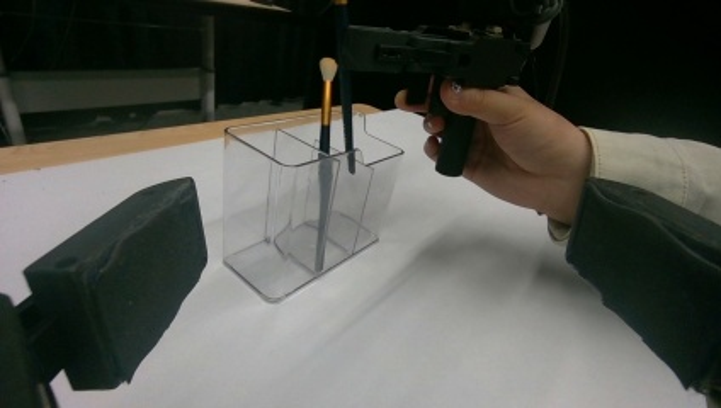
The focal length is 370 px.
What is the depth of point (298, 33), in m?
2.620
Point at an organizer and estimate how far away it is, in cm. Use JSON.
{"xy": [306, 198], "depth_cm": 22.0}
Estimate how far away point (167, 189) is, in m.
0.078
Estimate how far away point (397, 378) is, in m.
0.215
